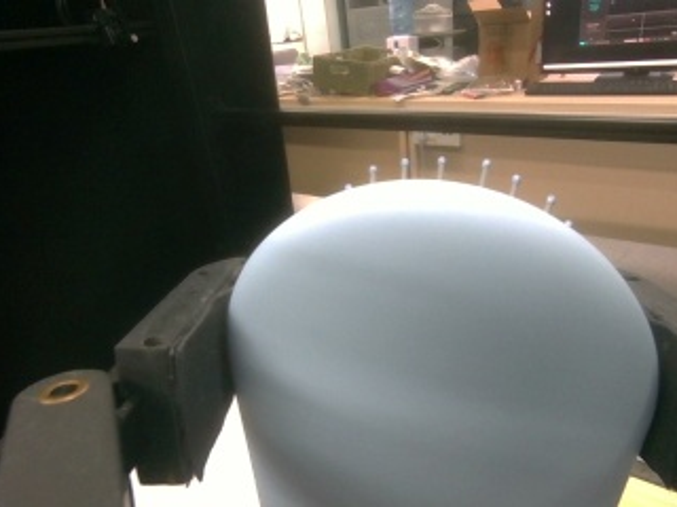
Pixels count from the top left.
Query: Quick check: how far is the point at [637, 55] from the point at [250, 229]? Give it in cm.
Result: 139.5 cm.
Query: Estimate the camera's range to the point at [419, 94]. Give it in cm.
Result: 159.2 cm.
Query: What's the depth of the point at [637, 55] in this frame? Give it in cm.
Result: 144.3 cm.
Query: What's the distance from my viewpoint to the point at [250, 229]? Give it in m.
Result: 1.524 m.
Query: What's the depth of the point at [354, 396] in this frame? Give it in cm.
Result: 7.3 cm.
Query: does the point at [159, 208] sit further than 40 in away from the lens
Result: Yep.
